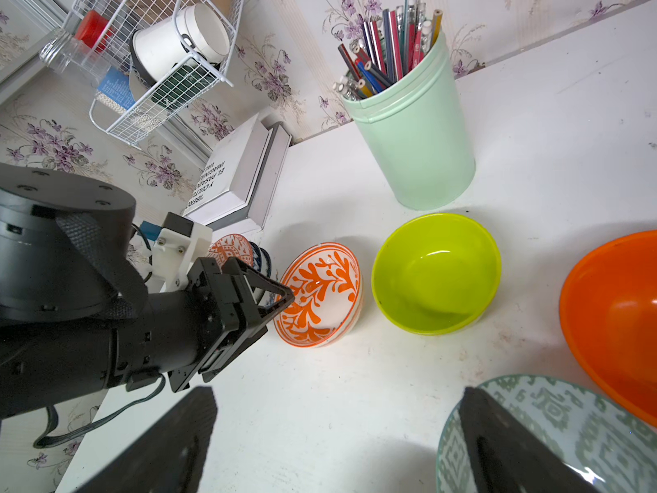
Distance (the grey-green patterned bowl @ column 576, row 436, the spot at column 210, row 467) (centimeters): 36
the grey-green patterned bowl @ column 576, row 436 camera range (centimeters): 17
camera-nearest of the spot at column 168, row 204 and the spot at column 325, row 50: spot at column 325, row 50
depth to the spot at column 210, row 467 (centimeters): 33
